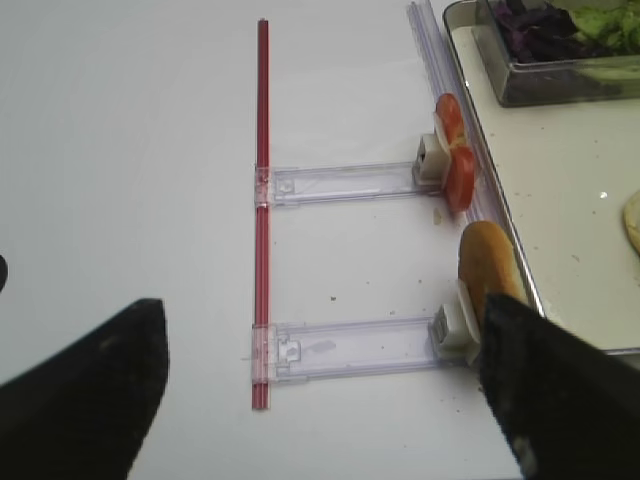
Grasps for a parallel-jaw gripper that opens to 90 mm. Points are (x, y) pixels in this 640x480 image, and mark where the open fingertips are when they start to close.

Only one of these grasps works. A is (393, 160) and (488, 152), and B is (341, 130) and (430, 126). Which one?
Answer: A

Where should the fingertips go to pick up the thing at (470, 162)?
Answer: [[408, 163], [476, 158]]

